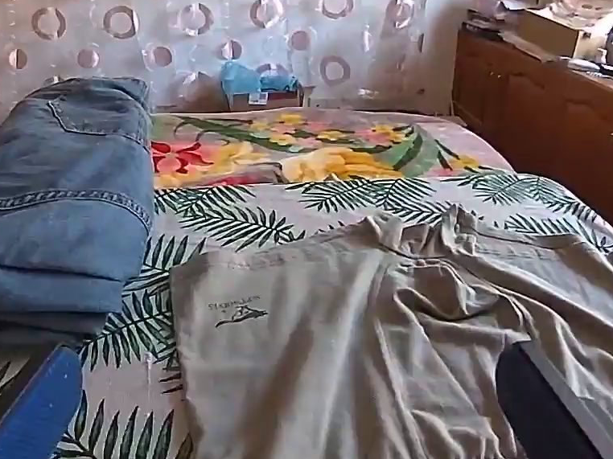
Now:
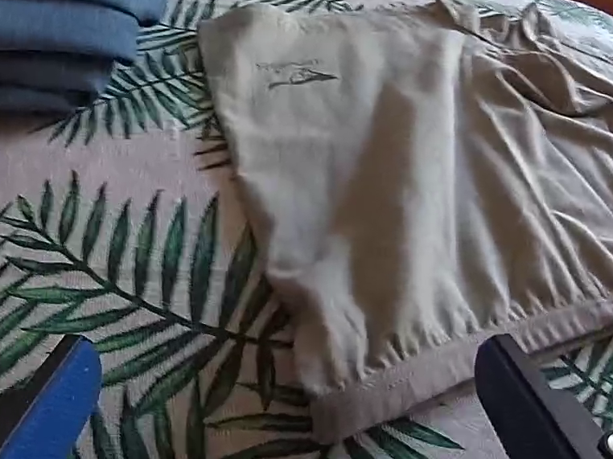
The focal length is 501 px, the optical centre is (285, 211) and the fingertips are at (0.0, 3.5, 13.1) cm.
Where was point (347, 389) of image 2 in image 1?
out of view
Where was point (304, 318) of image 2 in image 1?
out of view
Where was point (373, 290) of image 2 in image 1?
out of view
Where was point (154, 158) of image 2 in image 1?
[134, 384]
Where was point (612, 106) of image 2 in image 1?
[504, 300]
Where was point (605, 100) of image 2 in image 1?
[498, 296]
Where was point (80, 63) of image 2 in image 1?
[81, 316]
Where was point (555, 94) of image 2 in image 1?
[446, 303]
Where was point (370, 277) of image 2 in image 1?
out of view
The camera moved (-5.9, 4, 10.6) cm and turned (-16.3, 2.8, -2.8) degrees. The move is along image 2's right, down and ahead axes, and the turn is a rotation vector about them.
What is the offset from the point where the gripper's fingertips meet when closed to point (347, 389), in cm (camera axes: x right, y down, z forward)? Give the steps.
In image 1: out of view, so can't triangulate
Depth by eye ≈ 11.8 cm
Right of the camera ≈ 1.5 cm
Down from the camera ≈ 4.4 cm
Offset = (right, down, depth) - fingertips = (1.5, 4.4, 11.8) - (0.0, 3.5, 13.1) = (1.5, 0.9, -1.3) cm
If I closed now, would that point be between the fingertips? yes
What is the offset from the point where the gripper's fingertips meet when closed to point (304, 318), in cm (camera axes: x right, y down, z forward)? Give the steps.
In image 1: out of view, so can't triangulate
Depth by eye ≈ 14.1 cm
Right of the camera = (x - centre x) · depth / focal length = (304 - 285) · 14.1 / 501 = 0.5 cm
Down from the camera = (y - centre y) · depth / focal length = (318 - 211) · 14.1 / 501 = 3.0 cm
Offset = (right, down, depth) - fingertips = (0.5, 3.0, 14.1) - (0.0, 3.5, 13.1) = (0.5, -0.5, 1.0) cm
If I closed now, would that point be between the fingertips? maybe
